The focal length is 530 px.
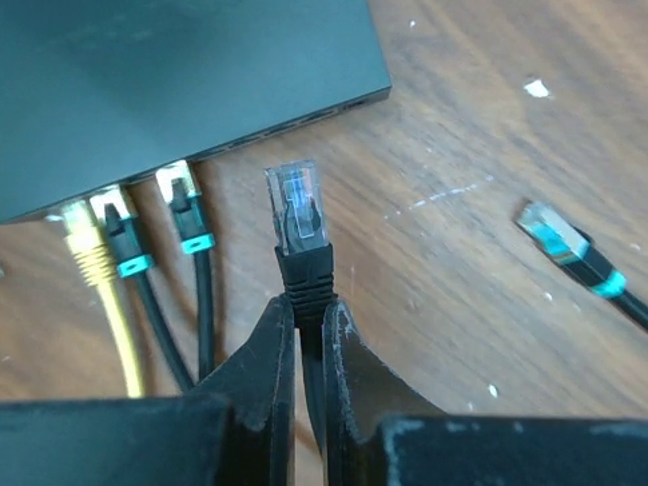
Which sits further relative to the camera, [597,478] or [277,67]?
[277,67]

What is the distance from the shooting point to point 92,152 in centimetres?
19.2

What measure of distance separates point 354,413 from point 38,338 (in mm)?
203

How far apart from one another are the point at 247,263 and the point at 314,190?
3.88 inches

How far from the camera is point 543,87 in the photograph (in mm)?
200

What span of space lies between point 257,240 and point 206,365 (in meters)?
0.055

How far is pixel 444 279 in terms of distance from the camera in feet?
0.695

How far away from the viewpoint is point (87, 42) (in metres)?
0.187

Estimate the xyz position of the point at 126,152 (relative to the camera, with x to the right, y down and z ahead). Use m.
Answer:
(-0.072, -0.033, 0.191)

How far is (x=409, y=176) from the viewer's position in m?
0.208

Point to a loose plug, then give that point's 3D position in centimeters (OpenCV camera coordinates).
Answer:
(564, 245), at (8.8, 0.1, 19.4)

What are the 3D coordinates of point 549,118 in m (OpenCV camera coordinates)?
(0.086, -0.048, 0.201)

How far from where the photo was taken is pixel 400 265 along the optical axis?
8.36 inches

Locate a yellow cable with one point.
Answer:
(96, 271)

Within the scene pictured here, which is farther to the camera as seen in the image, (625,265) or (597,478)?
(625,265)

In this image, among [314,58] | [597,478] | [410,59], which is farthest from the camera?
[410,59]

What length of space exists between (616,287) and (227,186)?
0.505 feet

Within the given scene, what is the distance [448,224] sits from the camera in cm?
20.9

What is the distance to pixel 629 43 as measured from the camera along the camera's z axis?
0.644 ft
